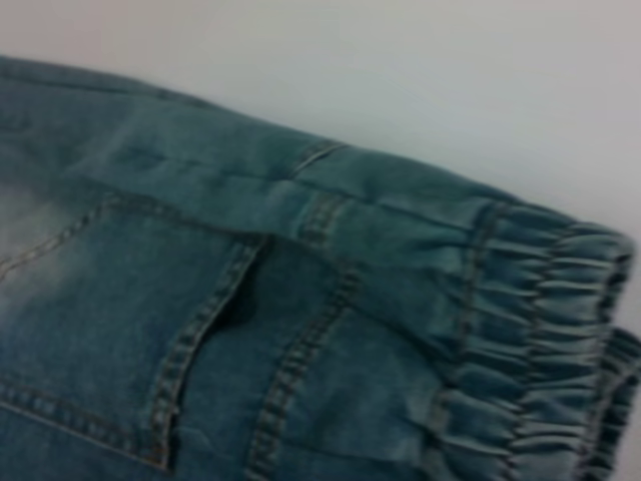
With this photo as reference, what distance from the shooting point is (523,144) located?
267mm

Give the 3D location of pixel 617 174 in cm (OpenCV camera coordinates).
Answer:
(11.8, -2.7, 24.9)

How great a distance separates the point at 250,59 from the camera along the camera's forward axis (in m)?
0.34

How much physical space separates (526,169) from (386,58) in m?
0.10

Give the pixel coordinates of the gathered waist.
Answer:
(541,342)

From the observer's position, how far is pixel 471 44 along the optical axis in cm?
30.0

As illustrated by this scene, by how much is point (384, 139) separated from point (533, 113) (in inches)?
2.66

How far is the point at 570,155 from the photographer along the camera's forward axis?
258 mm

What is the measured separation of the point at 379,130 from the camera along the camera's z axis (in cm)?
29.4

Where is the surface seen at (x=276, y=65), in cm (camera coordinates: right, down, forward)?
(-2.8, -9.7, 33.3)

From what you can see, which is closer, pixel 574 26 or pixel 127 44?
pixel 574 26

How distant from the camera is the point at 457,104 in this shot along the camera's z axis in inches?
11.28

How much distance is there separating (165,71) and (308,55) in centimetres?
9.0

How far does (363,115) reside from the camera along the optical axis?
301mm

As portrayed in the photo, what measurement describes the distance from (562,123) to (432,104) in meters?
0.06

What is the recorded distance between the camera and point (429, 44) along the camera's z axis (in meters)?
0.31

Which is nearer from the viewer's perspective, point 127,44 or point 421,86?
point 421,86
